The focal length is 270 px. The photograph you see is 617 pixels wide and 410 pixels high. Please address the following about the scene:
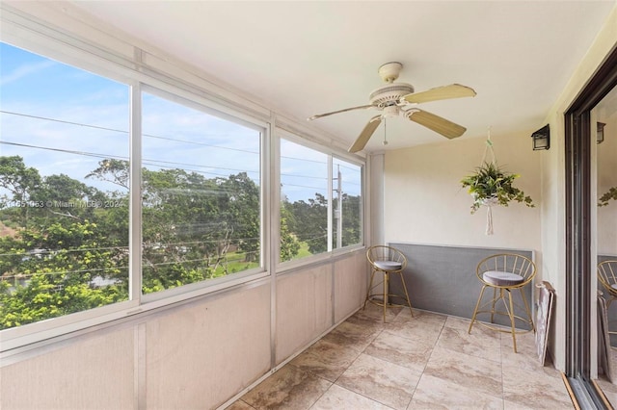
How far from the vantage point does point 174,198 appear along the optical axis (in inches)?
70.9

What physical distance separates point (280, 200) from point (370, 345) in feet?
6.12

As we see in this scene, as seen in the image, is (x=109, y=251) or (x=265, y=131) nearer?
(x=109, y=251)

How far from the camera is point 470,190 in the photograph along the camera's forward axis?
3.00 meters

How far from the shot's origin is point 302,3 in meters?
1.24

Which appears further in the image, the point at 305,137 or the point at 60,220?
the point at 305,137

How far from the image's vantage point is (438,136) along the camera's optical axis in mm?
3443

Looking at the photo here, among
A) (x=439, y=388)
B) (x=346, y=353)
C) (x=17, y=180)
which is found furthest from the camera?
(x=346, y=353)

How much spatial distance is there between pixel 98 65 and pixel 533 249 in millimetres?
4500

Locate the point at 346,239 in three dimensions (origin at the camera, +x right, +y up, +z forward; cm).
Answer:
(55, -49, 385)

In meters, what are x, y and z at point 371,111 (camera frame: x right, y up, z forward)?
(0.61, 0.91, 2.58)

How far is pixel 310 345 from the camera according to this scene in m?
2.92

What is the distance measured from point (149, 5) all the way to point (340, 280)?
3.23 meters

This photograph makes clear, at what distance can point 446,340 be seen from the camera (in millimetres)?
3014

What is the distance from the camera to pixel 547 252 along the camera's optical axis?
286 cm

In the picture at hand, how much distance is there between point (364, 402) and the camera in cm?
204

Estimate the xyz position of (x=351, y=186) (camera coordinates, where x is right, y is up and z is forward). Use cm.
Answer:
(64, 28, 397)

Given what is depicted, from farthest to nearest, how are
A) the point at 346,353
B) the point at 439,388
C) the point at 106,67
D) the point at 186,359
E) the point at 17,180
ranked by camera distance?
the point at 346,353 → the point at 439,388 → the point at 186,359 → the point at 106,67 → the point at 17,180

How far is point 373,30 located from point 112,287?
6.52 feet

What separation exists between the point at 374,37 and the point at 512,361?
10.2 feet

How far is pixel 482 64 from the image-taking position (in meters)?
1.77

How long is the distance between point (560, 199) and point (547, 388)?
1.56m

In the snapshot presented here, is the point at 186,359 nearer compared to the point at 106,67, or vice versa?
the point at 106,67
